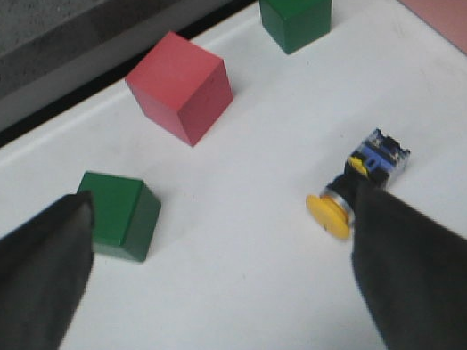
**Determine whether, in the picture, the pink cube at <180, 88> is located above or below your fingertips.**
In the picture, the pink cube at <180, 88> is above the fingertips.

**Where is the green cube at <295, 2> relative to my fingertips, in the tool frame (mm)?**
It's 69 millimeters to the right, 35 millimeters up and 287 millimeters forward.

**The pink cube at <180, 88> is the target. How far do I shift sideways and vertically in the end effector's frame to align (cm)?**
To center the pink cube at <180, 88> on the tool axis, the gripper moves 2.7 centimeters to the left and 2.4 centimeters down.

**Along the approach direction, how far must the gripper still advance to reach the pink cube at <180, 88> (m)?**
Approx. 0.227 meters.

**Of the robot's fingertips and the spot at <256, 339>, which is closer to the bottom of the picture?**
The spot at <256, 339> is nearer the bottom of the picture than the robot's fingertips.

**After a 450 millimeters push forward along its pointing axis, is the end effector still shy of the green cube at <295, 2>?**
No

